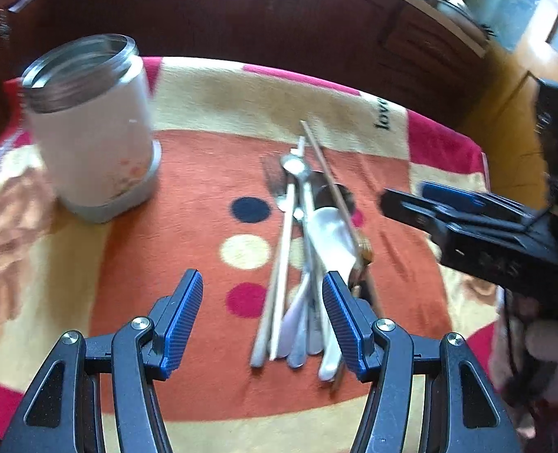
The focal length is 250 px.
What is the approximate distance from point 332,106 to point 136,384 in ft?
1.06

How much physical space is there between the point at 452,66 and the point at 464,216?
3.754ft

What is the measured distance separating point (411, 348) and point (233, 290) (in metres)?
0.14

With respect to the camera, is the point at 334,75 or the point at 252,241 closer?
the point at 252,241

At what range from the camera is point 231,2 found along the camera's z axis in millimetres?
591

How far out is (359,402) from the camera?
166 mm

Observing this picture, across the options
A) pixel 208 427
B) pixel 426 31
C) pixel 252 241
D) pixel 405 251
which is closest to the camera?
pixel 208 427

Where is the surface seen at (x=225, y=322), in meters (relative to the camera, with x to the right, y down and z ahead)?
(-0.038, 0.071, 0.173)

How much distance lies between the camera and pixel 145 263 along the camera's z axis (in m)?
0.17

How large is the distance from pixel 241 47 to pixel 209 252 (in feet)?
2.93

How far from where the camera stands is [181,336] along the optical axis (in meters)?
0.08

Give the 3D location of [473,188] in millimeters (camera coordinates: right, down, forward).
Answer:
(353, -64, 353)

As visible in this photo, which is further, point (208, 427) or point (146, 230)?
point (146, 230)

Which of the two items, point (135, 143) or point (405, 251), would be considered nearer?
point (135, 143)

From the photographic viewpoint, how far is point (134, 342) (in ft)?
0.21

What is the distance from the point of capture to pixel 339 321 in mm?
94

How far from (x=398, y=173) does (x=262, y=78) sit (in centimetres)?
21.3

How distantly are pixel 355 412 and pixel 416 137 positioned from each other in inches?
14.16

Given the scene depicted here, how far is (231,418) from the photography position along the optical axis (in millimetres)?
138

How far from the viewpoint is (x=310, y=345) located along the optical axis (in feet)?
0.59

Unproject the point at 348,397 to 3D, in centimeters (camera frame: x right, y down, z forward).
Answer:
(5.9, 13.9, 16.7)

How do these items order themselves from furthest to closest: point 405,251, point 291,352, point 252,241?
point 405,251 → point 252,241 → point 291,352

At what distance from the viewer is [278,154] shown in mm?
263
